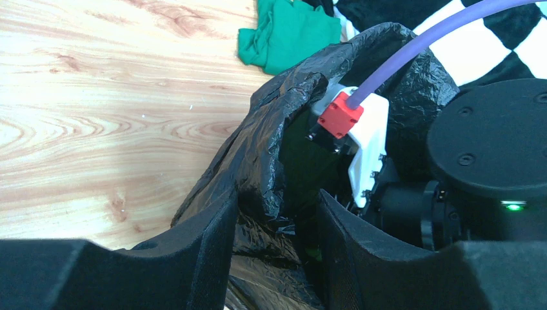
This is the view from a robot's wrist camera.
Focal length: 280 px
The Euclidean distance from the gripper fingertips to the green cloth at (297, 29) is 42.2 cm.
